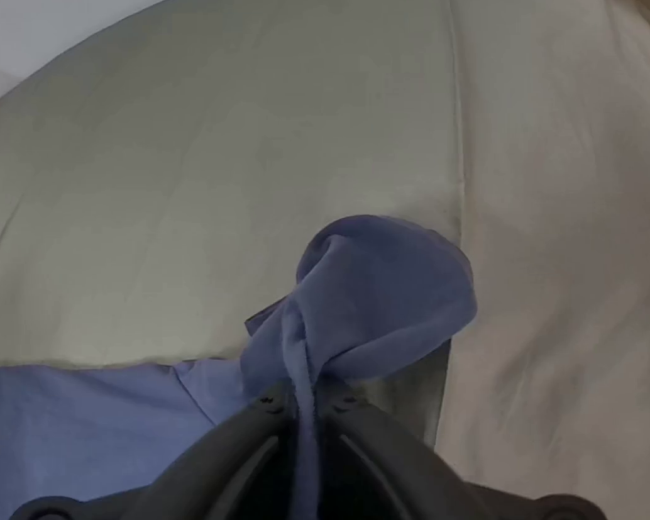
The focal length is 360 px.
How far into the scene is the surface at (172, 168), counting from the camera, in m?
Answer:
I'd estimate 0.283 metres.
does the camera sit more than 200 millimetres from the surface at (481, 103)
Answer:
Yes.
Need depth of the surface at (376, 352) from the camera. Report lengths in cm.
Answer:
13.1 centimetres from the camera.
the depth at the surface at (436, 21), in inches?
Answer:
Around 11.8 inches.
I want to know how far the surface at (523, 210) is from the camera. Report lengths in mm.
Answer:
The surface at (523, 210) sits about 201 millimetres away.
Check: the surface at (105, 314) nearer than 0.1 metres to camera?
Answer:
No.
